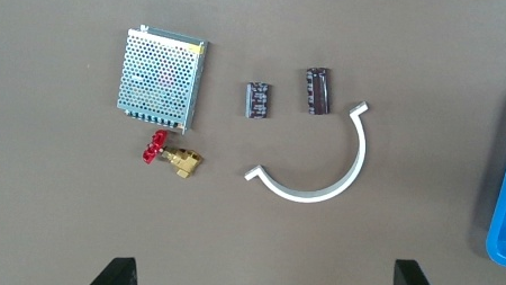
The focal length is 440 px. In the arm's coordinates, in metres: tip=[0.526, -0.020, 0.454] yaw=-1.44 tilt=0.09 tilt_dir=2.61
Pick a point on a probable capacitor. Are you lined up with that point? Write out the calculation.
Probable capacitor: pixel (319, 90)
Spot straight below the gripper: (303, 110)
Offset right in the image ≈ 0.024 m
Offset up in the image ≈ 0.030 m
Image right, in the arm's axes = (cos(yaw), sin(yaw)) = (cos(-1.44), sin(-1.44)) = (0.130, -0.991)
Image up, in the arm's axes = (-sin(yaw), cos(yaw)) = (0.991, 0.130)
Move = offset right * image right + offset up * image up = 0.024 * (0.130, -0.991) + 0.030 * (0.991, 0.130) = (0.033, -0.020) m
Target = tip + move = (0.526, -0.020) + (0.033, -0.020) = (0.559, -0.040) m
Distance to move = sqrt(0.033^2 + (-0.020)^2) = 0.039 m
Lined up (within 0.02 m)? 0.039 >= 0.02, so no
